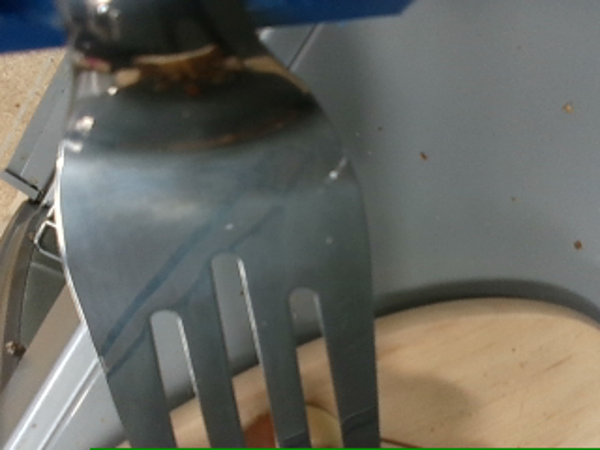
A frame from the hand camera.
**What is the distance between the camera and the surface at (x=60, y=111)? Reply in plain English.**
The distance from the camera to the surface at (x=60, y=111) is 29.6 cm.

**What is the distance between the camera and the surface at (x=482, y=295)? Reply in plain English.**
The distance from the camera to the surface at (x=482, y=295) is 16.4 cm.

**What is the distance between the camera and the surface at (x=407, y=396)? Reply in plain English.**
The distance from the camera to the surface at (x=407, y=396) is 15.3 cm.

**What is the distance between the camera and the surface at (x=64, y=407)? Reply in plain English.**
The distance from the camera to the surface at (x=64, y=407) is 16.1 cm.

